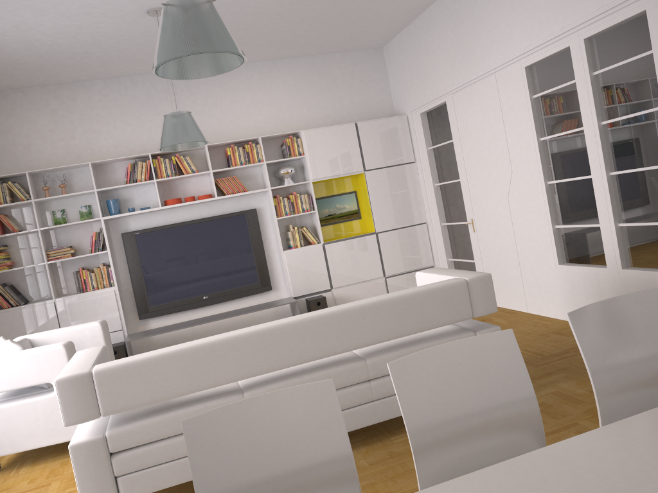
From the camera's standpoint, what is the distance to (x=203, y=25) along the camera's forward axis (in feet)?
8.60

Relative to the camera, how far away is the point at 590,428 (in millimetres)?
3118

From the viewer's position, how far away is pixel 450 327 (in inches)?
150

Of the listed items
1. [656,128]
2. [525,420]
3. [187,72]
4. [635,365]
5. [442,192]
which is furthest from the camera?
[442,192]

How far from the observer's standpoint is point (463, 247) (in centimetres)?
768

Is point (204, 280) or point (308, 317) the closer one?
point (308, 317)

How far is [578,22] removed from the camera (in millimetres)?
4438

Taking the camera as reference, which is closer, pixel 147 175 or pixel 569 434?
pixel 569 434

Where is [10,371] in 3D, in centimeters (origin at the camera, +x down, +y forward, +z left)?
(99, 411, 230)

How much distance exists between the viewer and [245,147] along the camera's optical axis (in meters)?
7.10

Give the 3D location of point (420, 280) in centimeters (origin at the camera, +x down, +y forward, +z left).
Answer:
(34, 428, -69)

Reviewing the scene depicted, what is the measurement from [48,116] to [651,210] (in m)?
6.38

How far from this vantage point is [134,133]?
704 centimetres

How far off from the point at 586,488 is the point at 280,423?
86 cm

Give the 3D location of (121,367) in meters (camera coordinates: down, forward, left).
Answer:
(0.71, 3.03, 1.10)

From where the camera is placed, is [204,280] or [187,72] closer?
[187,72]

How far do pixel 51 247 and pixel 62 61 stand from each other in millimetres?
2140

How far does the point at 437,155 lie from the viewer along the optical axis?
750 centimetres

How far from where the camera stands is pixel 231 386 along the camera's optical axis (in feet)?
11.1

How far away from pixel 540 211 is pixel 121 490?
4.19m

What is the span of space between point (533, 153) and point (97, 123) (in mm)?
5020

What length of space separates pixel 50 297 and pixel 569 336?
221 inches

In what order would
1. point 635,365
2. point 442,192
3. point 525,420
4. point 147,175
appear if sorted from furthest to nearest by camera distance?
point 442,192 → point 147,175 → point 635,365 → point 525,420
